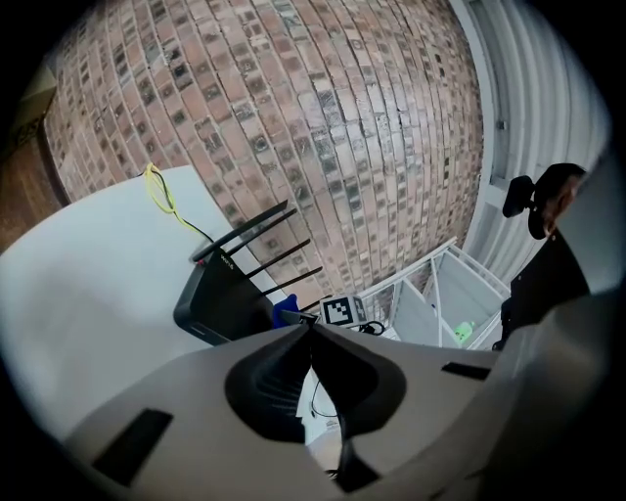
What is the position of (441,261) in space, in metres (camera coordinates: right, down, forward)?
(1.102, 0.103, 1.034)

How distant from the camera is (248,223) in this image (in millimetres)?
251

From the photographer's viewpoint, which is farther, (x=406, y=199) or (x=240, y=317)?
(x=406, y=199)

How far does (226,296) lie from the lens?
25.7 centimetres

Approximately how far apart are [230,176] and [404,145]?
71.3 cm

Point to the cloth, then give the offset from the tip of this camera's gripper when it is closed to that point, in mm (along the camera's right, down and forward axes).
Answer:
(290, 301), offset (-72, 90, 279)

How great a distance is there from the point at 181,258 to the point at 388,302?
149.4 cm

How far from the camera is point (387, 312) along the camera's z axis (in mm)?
1402

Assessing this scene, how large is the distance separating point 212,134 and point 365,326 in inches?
26.47

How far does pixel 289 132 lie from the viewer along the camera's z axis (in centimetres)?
39.8

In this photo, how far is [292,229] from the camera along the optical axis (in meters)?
0.594

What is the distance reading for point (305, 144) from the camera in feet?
1.418

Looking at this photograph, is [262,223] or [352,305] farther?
[262,223]

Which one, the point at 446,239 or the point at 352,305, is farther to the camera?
the point at 446,239

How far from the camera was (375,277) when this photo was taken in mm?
951

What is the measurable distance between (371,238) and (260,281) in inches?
22.64

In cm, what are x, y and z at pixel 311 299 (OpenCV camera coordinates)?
(-1.2, 31.3, 89.0)

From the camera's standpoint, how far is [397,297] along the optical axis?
113.2 cm
